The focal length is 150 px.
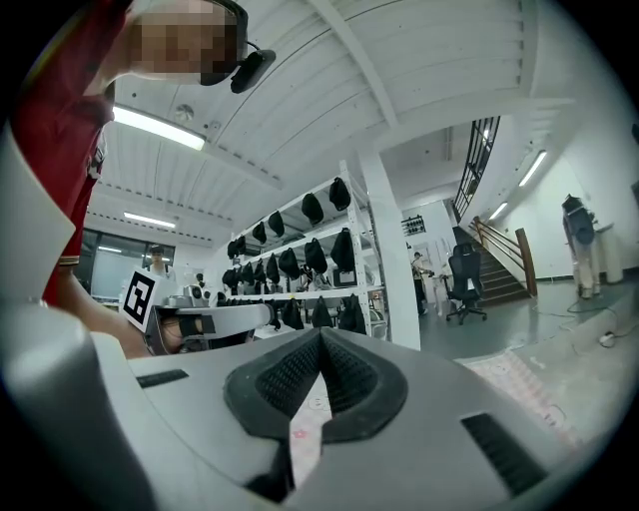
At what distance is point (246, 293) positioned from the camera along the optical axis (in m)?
1.768

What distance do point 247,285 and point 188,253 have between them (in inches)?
155.42

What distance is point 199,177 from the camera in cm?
194.5

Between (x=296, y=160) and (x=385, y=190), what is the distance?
144.3cm

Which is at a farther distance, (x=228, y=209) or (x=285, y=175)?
(x=228, y=209)

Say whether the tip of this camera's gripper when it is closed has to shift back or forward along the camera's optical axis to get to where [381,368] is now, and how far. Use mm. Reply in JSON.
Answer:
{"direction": "back", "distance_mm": 49}

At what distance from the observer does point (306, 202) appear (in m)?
1.142

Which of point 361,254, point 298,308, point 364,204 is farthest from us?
point 364,204

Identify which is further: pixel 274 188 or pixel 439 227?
pixel 439 227

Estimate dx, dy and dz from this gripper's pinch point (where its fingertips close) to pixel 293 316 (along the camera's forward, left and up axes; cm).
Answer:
(96.1, 20.9, -41.9)

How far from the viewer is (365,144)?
1550 millimetres

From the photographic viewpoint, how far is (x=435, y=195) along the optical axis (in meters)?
5.245

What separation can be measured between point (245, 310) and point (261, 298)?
1.422m

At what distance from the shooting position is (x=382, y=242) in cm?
127.7

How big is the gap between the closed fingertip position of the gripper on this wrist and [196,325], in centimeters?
12.4

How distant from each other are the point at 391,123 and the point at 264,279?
2.216 m

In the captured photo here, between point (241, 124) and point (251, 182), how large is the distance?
108.0cm

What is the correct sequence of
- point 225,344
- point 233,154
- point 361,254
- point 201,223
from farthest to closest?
1. point 201,223
2. point 233,154
3. point 361,254
4. point 225,344

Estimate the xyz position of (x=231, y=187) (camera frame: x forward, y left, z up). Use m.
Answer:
(2.355, 1.641, 1.209)

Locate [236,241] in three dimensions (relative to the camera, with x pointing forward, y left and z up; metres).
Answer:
(1.884, 1.166, 0.175)

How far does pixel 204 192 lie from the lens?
2.312 m

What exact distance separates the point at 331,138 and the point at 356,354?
2271 mm

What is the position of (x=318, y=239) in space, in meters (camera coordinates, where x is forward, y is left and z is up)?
(1.110, 0.029, 0.110)

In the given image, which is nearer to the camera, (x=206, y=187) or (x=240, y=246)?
(x=240, y=246)

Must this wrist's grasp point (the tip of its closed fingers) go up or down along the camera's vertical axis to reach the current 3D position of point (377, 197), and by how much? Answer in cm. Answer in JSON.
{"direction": "up", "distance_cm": 60.8}

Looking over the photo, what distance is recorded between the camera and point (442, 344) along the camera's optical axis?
128.3 cm

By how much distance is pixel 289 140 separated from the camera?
1.678 metres
